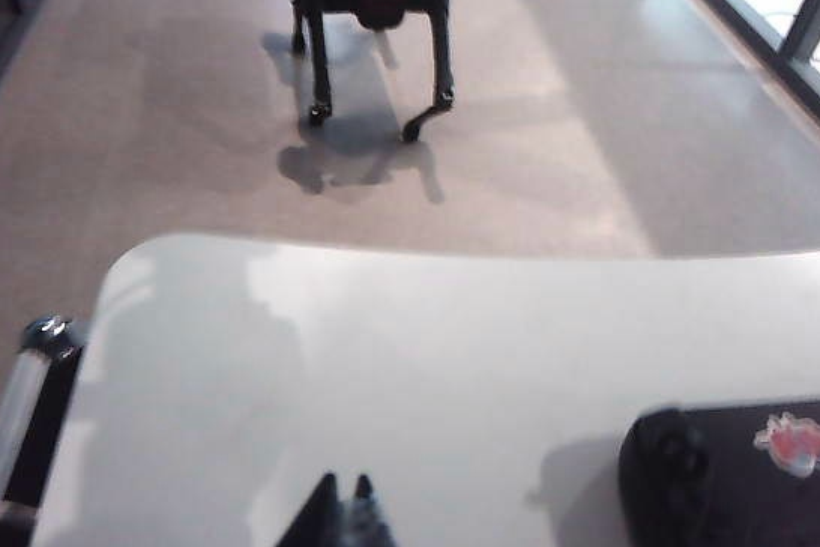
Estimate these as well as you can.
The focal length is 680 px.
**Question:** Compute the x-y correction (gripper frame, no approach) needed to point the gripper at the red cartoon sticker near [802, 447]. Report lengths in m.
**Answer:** right 0.222, then down 0.207

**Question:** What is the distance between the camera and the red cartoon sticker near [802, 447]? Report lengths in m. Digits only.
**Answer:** 0.374

